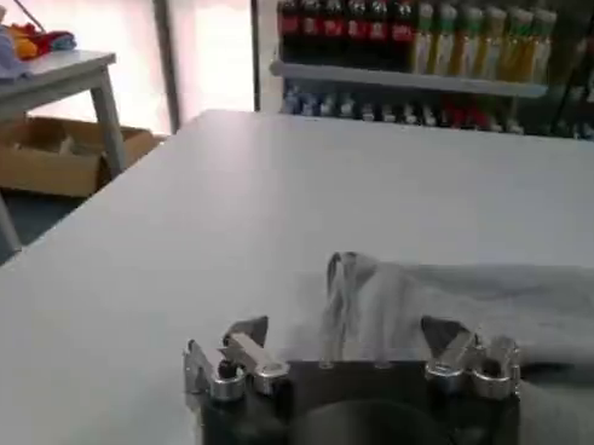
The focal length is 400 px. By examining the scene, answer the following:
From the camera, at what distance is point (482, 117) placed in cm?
129.6

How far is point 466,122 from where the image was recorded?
130.9 cm

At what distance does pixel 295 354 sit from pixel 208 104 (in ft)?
6.658

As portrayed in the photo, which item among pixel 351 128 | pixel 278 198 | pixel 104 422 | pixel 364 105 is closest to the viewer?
pixel 104 422

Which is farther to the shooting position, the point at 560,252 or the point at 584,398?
the point at 560,252

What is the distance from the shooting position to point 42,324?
0.820 ft

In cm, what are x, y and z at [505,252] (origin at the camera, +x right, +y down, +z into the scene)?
(17.4, 2.5, 32.2)

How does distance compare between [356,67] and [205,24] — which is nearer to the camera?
[356,67]

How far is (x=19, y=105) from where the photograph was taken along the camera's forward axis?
2.673 ft

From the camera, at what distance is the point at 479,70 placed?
4.031 ft

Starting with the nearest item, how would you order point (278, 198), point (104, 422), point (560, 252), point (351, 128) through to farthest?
point (104, 422)
point (560, 252)
point (278, 198)
point (351, 128)

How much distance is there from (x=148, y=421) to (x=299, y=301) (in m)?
0.113

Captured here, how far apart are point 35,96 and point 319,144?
0.663 m

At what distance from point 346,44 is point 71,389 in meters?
1.291

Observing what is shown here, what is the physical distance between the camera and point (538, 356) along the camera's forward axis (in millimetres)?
211

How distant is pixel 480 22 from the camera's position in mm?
1185

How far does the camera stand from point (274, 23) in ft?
4.375

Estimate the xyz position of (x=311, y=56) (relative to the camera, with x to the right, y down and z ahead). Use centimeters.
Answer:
(5.0, -55.1, 132.8)

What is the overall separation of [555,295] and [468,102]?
1.296 metres

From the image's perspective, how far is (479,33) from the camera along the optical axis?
3.922ft

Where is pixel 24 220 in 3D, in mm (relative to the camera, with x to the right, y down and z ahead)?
(-1168, -7, 1785)

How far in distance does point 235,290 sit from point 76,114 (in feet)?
7.779

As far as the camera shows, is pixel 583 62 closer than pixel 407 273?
No
